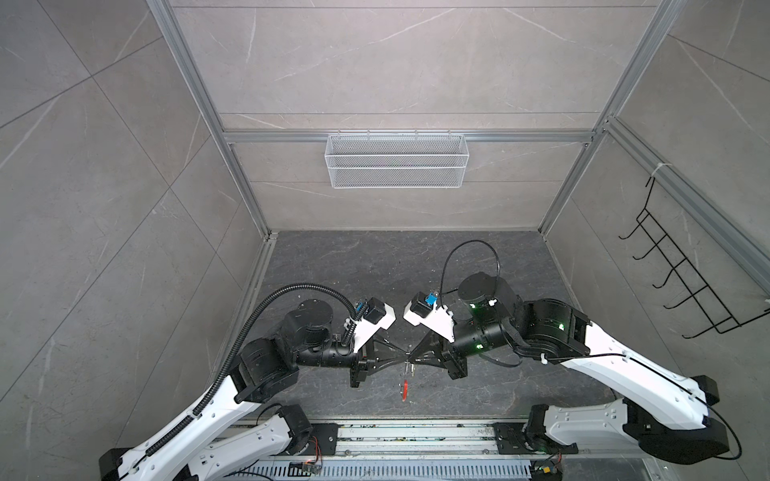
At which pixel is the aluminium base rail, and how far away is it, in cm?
(369, 450), 74.2 cm
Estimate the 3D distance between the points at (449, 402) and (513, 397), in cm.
18.0
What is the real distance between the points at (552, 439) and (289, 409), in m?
0.581
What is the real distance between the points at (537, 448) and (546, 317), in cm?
44.2
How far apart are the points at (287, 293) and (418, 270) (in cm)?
72.5
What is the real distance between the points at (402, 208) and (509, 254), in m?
0.464
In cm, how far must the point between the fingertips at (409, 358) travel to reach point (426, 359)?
3.4
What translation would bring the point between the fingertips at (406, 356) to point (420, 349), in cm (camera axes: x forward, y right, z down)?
-2.6, 2.4, -2.2
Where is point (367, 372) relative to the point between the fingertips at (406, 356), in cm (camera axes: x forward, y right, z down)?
-2.3, -6.9, 2.1
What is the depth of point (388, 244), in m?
1.183
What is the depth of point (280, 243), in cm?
119.0
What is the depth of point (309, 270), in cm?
110.0
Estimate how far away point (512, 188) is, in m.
1.104
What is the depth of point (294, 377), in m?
0.452
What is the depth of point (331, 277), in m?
1.085
